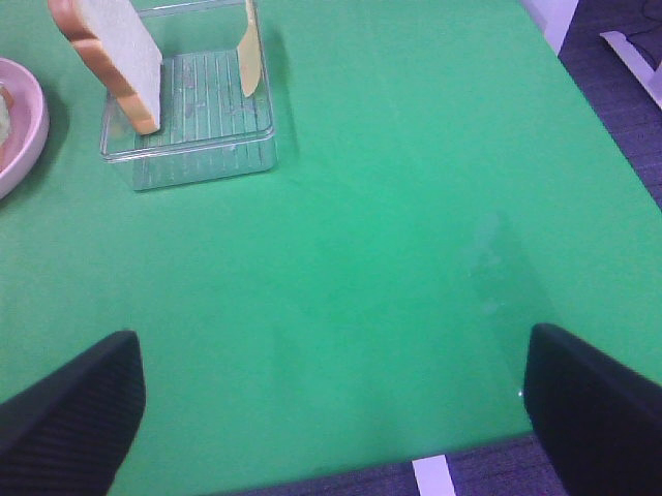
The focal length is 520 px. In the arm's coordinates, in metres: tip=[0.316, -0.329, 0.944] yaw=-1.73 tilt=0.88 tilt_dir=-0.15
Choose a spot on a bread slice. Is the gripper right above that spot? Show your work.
Bread slice: pixel (104, 30)
Where the gripper would land: (328, 459)
Gap right in the picture ~ -0.165 m
Gap up in the picture ~ 0.292 m
Picture right, in the arm's axes = (cos(yaw), sin(yaw)) = (cos(-1.73), sin(-1.73)) = (-0.159, -0.987)
Picture up, in the arm's axes = (-sin(yaw), cos(yaw)) = (0.987, -0.159)
Move = gap right * picture right + gap up * picture up = -0.165 * (-0.159, -0.987) + 0.292 * (0.987, -0.159) = (0.314, 0.116) m
Goal = tip + move = (0.316, -0.329) + (0.314, 0.116) = (0.630, -0.213) m
Length of the move = sqrt(0.314**2 + 0.116**2) = 0.335 m
Lined up (within 0.02 m)? 0.335 >= 0.02, so no
